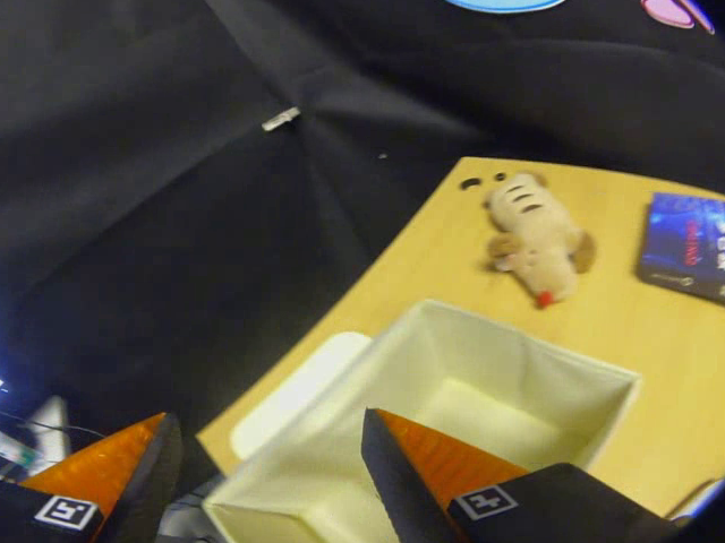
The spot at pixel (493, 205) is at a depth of 22.4 in.
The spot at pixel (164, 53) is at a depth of 24.9 in.
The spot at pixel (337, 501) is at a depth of 12.3 in.
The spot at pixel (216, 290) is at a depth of 33.3 in.
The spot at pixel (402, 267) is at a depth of 23.8 in.
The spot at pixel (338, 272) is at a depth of 42.4 in.
